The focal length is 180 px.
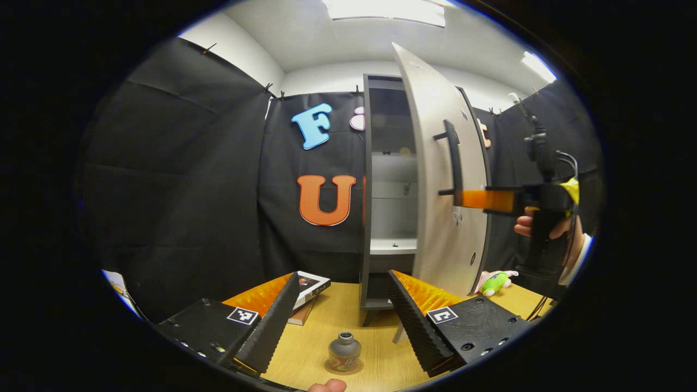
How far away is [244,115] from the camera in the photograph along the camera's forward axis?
772 mm

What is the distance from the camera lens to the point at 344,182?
2.854 ft

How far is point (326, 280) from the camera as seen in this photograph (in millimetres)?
604

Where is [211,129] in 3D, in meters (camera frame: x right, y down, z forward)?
(-0.651, -0.362, 0.592)

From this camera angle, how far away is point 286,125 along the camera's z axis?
975 mm

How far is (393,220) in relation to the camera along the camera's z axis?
2.206 ft

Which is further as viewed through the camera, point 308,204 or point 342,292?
point 308,204

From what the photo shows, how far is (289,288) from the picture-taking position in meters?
0.117

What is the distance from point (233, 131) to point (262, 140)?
0.227 metres

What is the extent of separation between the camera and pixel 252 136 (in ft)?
2.755

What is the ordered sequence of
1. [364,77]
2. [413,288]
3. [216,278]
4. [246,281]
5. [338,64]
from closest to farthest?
[413,288] < [364,77] < [216,278] < [246,281] < [338,64]

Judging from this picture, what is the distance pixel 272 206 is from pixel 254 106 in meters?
0.708

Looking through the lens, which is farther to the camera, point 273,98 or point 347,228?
point 273,98

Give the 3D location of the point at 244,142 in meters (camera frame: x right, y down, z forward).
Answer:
(-0.556, -0.329, 0.793)

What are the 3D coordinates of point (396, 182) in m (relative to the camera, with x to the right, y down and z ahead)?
(0.197, -0.061, 0.674)

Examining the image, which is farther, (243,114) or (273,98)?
(273,98)

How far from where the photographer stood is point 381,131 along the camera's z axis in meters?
0.705

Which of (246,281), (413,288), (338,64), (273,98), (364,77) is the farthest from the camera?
(338,64)

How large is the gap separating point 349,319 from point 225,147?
3.289 feet

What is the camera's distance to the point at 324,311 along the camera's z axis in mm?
512

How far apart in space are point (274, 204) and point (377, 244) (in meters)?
0.625

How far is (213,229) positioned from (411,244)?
81.7 cm

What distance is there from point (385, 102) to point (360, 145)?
1.275 feet
